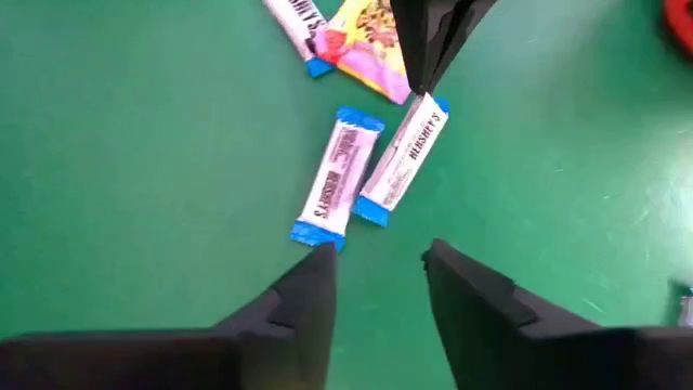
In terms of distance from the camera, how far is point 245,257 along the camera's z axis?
217 millimetres

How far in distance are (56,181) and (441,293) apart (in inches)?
9.88

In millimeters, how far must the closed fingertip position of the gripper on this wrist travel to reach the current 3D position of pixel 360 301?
116

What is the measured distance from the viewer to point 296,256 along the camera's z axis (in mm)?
219

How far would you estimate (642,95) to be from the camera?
0.264 metres

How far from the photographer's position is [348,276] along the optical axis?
218 millimetres

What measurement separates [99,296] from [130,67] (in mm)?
154

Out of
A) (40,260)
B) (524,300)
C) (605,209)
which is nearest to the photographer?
(524,300)

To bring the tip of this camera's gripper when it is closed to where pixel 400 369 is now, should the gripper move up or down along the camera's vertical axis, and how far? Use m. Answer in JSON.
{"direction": "down", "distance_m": 0.085}

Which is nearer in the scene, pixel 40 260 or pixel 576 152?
pixel 40 260

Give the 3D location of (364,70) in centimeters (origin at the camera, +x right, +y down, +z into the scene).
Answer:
(0.8, -8.7, 24.5)

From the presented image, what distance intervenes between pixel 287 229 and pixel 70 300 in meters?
0.133

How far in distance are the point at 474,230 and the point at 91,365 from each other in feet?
0.733

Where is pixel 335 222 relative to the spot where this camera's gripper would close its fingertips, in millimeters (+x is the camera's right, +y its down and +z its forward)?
(-21, -1, 109)

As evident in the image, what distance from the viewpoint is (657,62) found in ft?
0.893

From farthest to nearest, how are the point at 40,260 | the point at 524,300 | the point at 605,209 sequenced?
1. the point at 605,209
2. the point at 40,260
3. the point at 524,300

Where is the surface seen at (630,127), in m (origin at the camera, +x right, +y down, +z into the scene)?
(0.206, -0.050, 0.257)

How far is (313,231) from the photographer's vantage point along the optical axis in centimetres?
21.9

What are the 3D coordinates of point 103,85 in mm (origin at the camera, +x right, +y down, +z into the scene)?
(-171, -75, 239)

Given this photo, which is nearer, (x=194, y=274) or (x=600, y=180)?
(x=194, y=274)

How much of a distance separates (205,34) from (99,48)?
74 millimetres

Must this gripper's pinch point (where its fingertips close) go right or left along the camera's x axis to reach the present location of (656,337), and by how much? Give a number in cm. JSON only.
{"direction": "right", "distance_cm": 2.1}

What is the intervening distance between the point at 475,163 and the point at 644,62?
167 mm

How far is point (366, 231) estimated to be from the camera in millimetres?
226

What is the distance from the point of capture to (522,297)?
0.068 m

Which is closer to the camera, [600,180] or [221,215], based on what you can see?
[221,215]

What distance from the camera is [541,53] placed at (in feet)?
0.876
